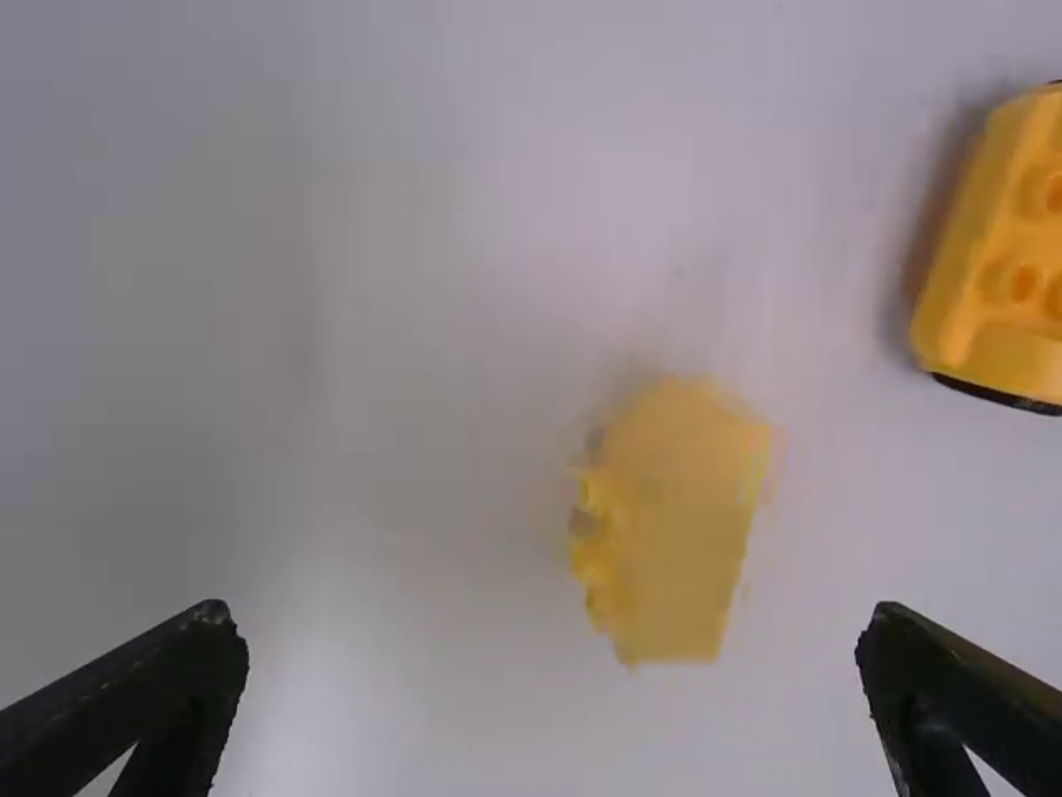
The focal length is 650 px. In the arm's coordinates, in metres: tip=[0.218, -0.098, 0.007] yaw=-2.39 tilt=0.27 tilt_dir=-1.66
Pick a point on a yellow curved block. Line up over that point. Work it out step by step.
Yellow curved block: at (666, 596)
Where the gripper would land: (505, 511)
Error right in the image ≈ 0.022 m
Error up in the image ≈ -0.003 m
Image right, in the arm's axes = (cos(yaw), sin(yaw)) = (cos(-2.39), sin(-2.39)) = (-0.731, -0.683)
Image up, in the arm's axes = (-sin(yaw), cos(yaw)) = (0.683, -0.731)
Move = error right * image right + error up * image up = 0.022 * (-0.731, -0.683) + (-0.003) * (0.683, -0.731) = (-0.018, -0.013) m
Target = tip + move = (0.218, -0.098) + (-0.018, -0.013) = (0.200, -0.111) m
Length of the move = sqrt((-0.018)^2 + (-0.013)^2) = 0.022 m
Lined up before the move (within 0.02 m)? 0.022 >= 0.02, so no
